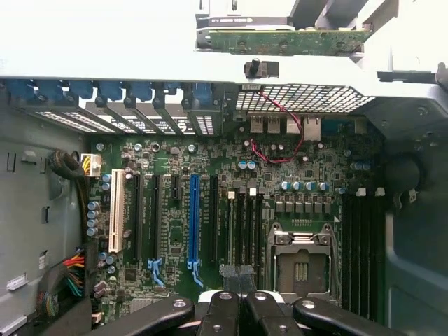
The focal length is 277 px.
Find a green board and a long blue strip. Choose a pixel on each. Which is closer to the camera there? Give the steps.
Green board: pixel (290, 39), depth ≈ 25.6 cm
Long blue strip: pixel (194, 218), depth ≈ 29.0 cm
Compare the depths: 25.6 < 29.0
Answer: green board
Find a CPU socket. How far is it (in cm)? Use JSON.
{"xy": [301, 260], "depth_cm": 29.3}
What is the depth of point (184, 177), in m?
0.300
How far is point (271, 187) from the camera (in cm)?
30.0
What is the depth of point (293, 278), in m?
0.293
